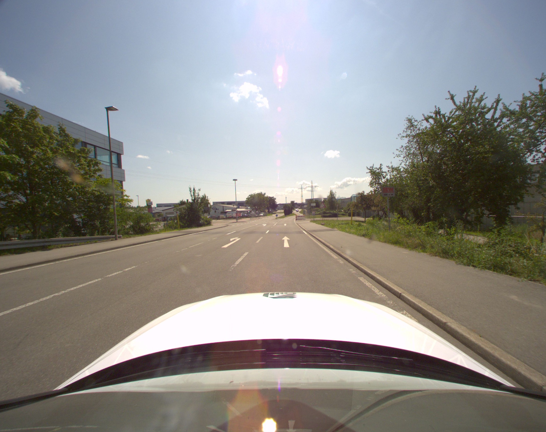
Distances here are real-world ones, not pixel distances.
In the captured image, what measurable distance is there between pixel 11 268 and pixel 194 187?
849 inches

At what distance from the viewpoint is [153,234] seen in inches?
662

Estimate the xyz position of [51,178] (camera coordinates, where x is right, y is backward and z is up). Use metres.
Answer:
(-14.18, -12.87, 2.28)

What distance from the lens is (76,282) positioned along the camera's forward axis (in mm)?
4948

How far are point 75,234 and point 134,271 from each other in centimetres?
1018

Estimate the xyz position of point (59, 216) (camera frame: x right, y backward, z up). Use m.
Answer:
(-13.34, -12.52, -0.10)

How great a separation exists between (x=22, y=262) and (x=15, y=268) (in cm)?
88

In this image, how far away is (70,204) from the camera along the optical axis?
1210 cm

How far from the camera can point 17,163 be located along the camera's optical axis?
904 centimetres

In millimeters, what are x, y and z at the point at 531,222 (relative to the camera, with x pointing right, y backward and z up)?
(15557, -12452, -455)

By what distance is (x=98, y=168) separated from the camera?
500 inches

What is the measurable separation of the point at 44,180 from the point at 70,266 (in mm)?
9681

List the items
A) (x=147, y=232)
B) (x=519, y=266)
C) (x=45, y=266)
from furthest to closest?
(x=147, y=232), (x=45, y=266), (x=519, y=266)

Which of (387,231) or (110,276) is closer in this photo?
(110,276)

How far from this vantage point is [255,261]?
689 cm

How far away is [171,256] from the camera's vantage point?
797 centimetres

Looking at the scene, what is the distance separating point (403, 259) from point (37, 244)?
578 inches

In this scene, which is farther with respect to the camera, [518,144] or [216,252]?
[518,144]

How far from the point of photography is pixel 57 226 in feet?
37.0

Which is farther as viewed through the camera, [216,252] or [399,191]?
[399,191]

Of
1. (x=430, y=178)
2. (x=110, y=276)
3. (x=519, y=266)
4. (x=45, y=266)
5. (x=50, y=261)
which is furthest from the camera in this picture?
(x=430, y=178)

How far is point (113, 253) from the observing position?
8.98 metres

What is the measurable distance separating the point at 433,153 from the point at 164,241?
15.4m
